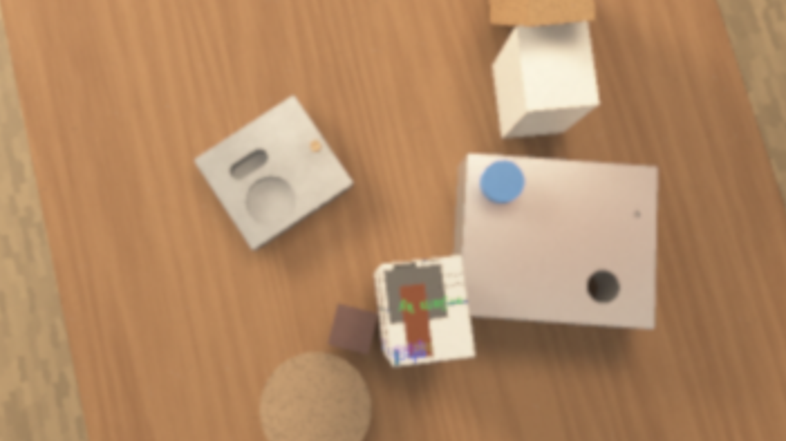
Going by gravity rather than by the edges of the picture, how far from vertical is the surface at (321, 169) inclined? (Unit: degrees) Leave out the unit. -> 90
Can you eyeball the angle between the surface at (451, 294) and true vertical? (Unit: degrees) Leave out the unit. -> 90
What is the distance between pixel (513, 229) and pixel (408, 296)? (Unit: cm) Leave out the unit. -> 17
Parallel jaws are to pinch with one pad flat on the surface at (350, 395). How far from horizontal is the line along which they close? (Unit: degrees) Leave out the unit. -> 90
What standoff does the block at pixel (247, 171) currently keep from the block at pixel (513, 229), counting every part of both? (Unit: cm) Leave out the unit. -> 10
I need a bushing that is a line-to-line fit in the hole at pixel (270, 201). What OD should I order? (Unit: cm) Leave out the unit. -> 5
